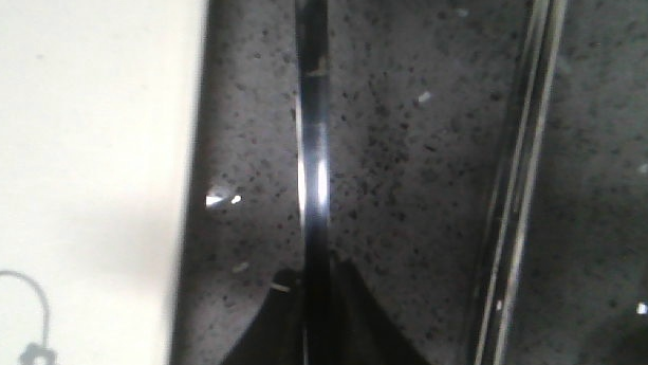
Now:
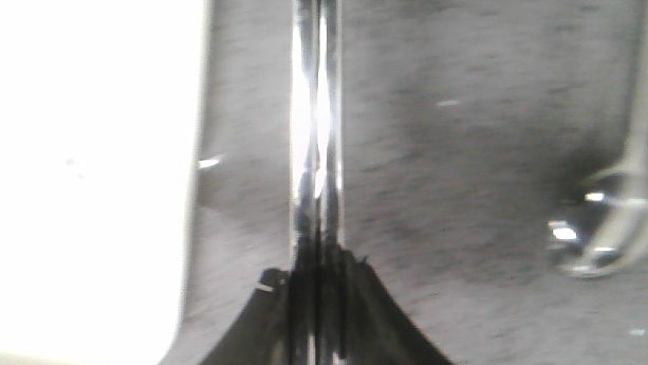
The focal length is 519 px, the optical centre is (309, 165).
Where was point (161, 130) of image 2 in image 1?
[134, 317]
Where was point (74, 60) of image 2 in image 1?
[34, 242]
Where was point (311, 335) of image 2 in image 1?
moved
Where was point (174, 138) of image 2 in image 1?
[150, 326]
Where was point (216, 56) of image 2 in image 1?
[197, 230]
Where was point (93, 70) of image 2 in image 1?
[55, 252]
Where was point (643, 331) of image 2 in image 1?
out of view
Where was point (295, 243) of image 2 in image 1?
moved
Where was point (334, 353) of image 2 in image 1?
moved
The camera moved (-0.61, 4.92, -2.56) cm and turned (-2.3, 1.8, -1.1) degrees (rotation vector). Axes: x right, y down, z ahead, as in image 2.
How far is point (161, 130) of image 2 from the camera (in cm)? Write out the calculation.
Same point in image 1: (134, 317)
Lens distortion: small
With the camera's turn undone = (134, 317) rotated by (2.3, -1.8, 1.1) degrees = (115, 293)
Parallax in y = 293 − 130 = 163 px
Pixels from centre = 293 − 165 = 128 px
Depth = (focal length × move down − pixels from centre × move ahead) ÷ parallax = (519 × 4.92 − 128 × (-2.56)) ÷ 163 = (2553.48 − (-327.68)) ÷ 163 = 2881.16 ÷ 163 = 17.7 cm
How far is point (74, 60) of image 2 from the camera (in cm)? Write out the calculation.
Same point in image 1: (34, 242)
Lens distortion: small
With the camera's turn undone = (34, 242) rotated by (2.3, -1.8, 1.1) degrees = (13, 216)
Parallax in y = 216 − 60 = 156 px
Pixels from centre = 216 − 165 = 51 px
Depth = (focal length × move down − pixels from centre × move ahead) ÷ parallax = (519 × 4.92 − 51 × (-2.56)) ÷ 156 = (2553.48 − (-130.56)) ÷ 156 = 2684.04 ÷ 156 = 17.2 cm
